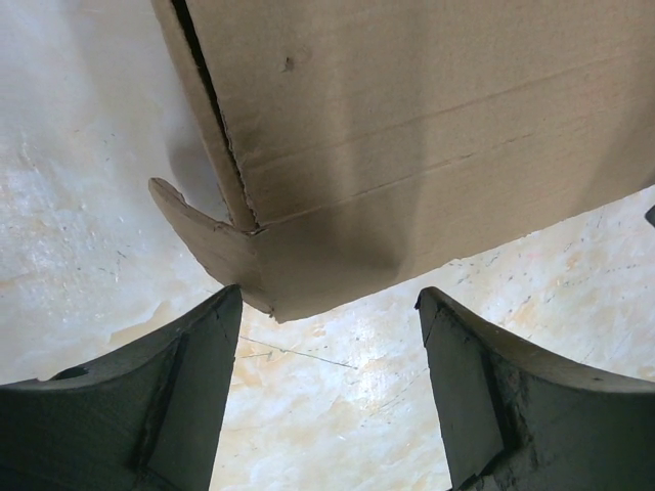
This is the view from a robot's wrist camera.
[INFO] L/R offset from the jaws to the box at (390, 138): right 0.6 inches
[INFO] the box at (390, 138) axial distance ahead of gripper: 0.6 inches
